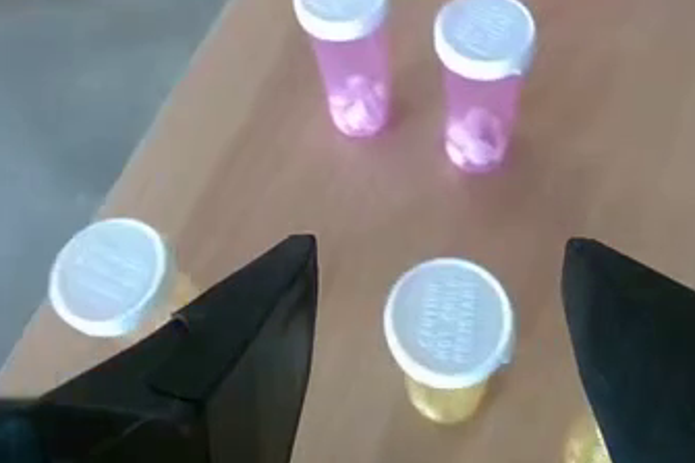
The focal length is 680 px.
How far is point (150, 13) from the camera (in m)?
1.61
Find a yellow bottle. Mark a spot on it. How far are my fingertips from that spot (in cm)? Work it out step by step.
Where the fingertips would meet: at (454, 270), depth ≈ 11.0 cm
Yellow bottle: at (449, 339), depth ≈ 13.6 cm
Forward = object depth − fingertip depth = 13.6 − 11.0 = 2.6 cm
Right of the fingertips ≈ 0.1 cm
Down from the fingertips ≈ 1.9 cm
Distance = √(forward² + right² + down²) = √(2.6² + 0.1² + 1.9²) = 3.2 cm
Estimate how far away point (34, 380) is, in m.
0.20
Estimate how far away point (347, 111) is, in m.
0.23
